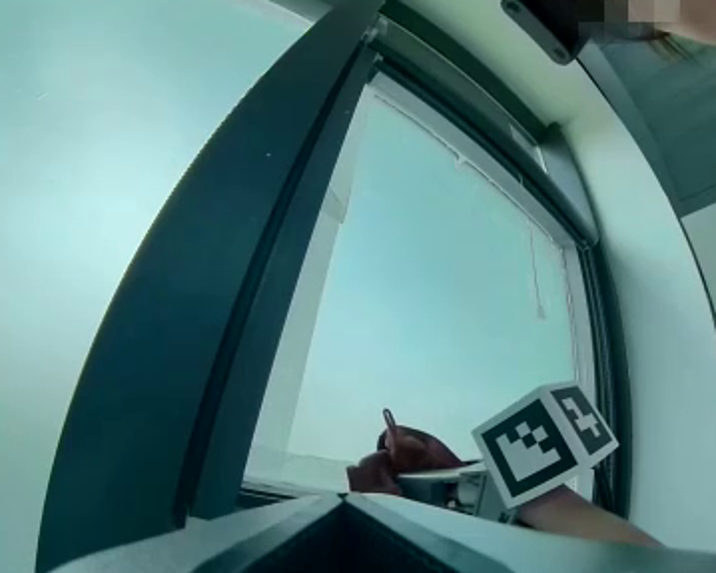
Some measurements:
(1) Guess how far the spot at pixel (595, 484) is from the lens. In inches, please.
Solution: 19.8
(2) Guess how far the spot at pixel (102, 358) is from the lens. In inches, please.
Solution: 5.6
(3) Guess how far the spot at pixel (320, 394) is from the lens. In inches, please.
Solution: 12.8
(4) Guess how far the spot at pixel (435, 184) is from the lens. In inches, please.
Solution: 25.4
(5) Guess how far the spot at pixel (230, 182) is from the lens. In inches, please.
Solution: 9.6
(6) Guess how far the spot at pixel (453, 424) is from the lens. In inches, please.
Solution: 15.9
